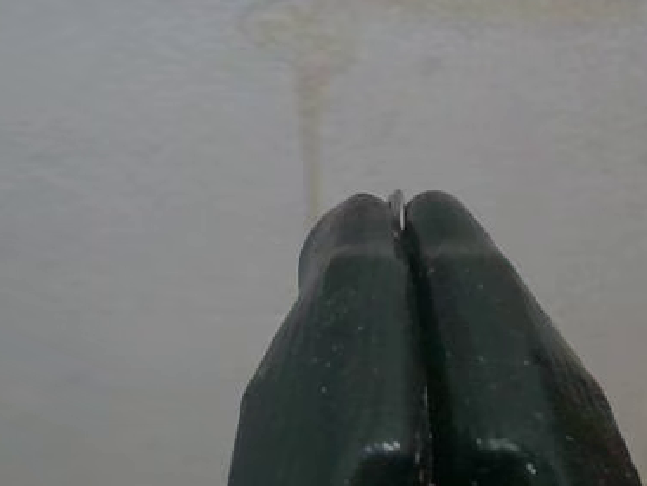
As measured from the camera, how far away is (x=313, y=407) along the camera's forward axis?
0.061 m

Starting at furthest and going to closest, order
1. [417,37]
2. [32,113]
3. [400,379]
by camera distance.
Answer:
[32,113] → [417,37] → [400,379]

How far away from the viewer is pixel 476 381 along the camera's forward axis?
0.209 ft

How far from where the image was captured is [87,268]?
454 mm

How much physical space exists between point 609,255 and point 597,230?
1.7 cm

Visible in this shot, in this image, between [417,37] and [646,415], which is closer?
[417,37]

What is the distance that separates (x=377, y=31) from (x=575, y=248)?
0.158 metres

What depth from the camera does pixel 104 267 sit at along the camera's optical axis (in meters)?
0.450

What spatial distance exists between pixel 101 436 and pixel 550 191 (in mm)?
377

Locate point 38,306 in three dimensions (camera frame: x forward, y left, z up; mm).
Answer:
(480, 193, -43)

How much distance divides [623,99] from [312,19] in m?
0.156

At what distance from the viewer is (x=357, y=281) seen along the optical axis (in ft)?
0.235

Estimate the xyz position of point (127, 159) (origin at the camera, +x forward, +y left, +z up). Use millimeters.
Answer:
(403, 114, 49)

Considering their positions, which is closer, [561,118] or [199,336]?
[561,118]

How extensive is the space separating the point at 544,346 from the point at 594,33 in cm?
28.9

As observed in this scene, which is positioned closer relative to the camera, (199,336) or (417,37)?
(417,37)

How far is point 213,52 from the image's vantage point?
0.357 metres

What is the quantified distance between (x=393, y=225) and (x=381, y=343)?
0.025 meters

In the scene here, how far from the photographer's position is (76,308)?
0.474 meters

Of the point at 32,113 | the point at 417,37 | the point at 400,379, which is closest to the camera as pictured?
the point at 400,379

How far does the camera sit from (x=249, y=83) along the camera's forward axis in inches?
14.28

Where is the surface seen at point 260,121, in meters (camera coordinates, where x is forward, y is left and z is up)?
(0.374, 0.034, 0.066)

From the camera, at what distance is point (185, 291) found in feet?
1.468
